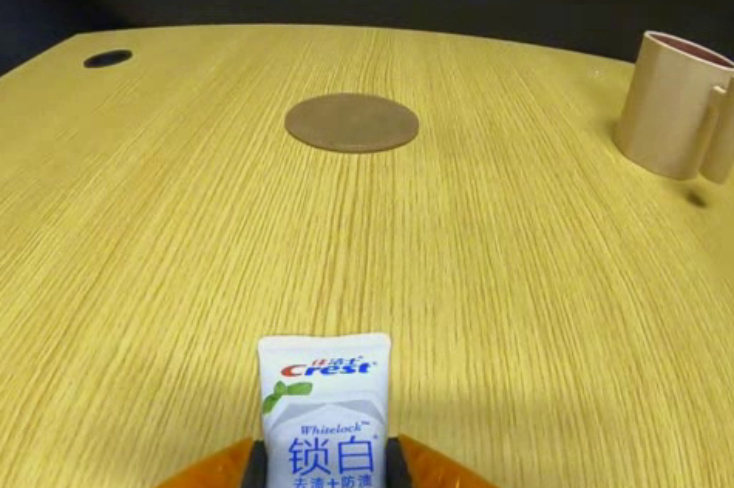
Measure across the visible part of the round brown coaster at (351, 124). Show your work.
Physical size ≈ 9.9 cm
Edge pixels: (285, 123), (419, 123)
Size in pixels = 419 - 285 = 134 px
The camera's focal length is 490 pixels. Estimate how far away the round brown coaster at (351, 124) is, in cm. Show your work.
Depth = focal length * physical size / size in pixels = 490 * 9.9 / 134 = 36.2 cm
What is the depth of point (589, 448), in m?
0.158
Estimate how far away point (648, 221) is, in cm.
26.9
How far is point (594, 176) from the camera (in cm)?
30.7
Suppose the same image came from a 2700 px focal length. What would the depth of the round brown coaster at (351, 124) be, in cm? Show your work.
Depth = focal length * physical size / size in pixels = 2700 * 9.9 / 134 = 199.5 cm
